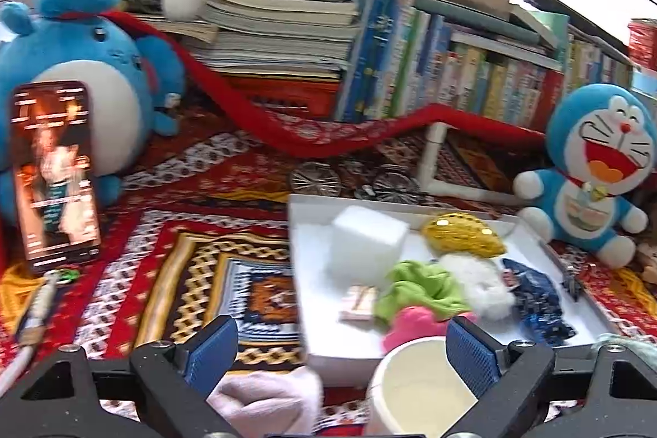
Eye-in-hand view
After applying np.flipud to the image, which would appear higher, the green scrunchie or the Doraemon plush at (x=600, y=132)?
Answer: the green scrunchie
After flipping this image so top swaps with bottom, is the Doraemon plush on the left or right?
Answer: right
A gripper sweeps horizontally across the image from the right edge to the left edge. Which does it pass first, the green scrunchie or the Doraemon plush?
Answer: the Doraemon plush
